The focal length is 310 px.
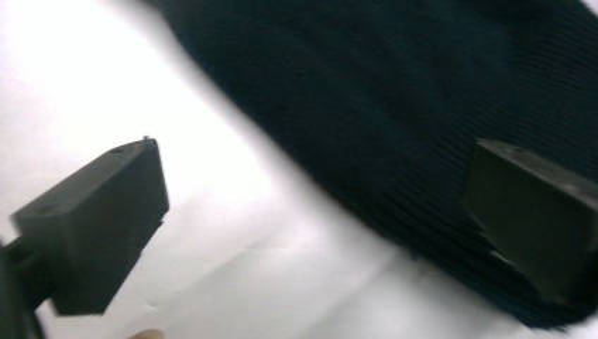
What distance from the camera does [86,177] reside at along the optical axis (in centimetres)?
6.6

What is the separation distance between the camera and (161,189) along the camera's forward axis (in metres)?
0.083

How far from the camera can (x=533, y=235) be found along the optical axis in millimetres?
64

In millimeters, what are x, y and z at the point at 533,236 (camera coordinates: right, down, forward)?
(49, 14, 64)

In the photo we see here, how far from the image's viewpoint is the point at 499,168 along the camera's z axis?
2.83 inches

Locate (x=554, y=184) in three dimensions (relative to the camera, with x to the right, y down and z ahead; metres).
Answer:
(0.052, 0.003, 0.062)

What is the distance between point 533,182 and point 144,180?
0.293 feet

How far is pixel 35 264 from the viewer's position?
0.052 meters

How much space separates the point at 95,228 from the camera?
0.060 metres

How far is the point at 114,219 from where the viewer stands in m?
0.066

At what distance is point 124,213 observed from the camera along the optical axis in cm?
6.9
